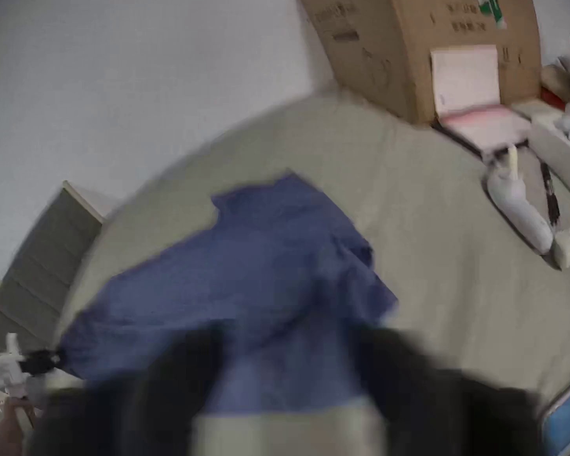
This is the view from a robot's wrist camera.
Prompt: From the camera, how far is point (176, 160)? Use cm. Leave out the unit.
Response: 97.5

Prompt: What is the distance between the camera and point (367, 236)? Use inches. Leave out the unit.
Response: 10.7

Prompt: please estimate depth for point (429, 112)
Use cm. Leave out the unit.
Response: 35.5

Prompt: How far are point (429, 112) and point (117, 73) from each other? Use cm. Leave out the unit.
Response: 113.5

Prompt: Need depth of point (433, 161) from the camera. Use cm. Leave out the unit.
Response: 30.3

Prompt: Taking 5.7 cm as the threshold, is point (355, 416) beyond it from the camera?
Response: yes

